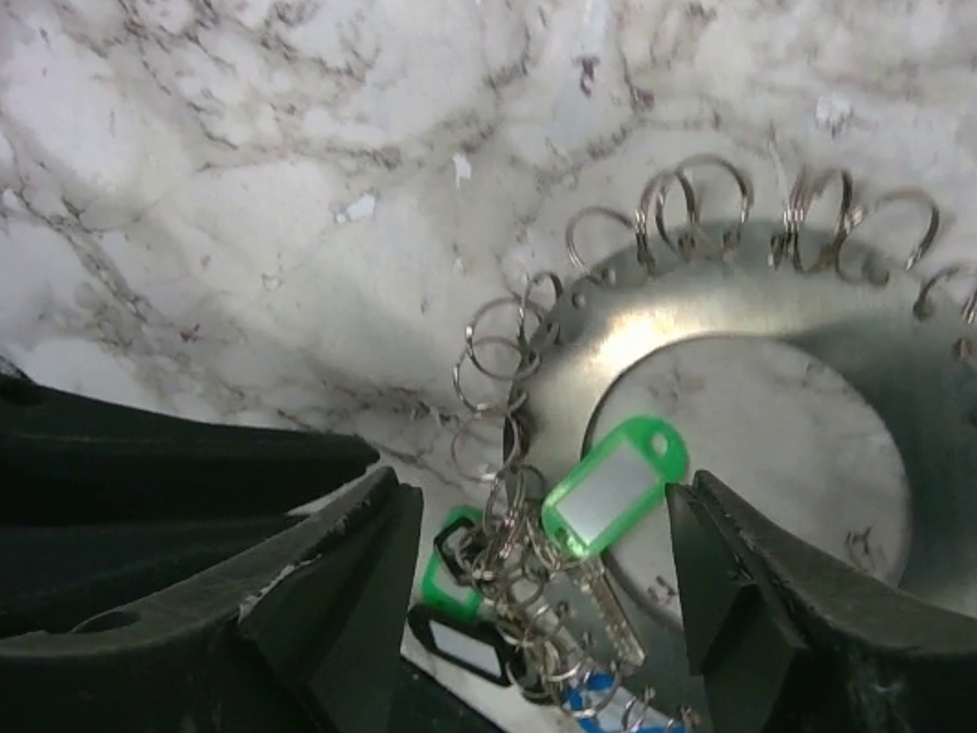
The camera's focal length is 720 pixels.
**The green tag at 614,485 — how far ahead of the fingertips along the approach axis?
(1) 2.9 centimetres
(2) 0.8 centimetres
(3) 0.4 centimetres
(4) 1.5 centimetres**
1

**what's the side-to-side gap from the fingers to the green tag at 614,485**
right 1.7 centimetres

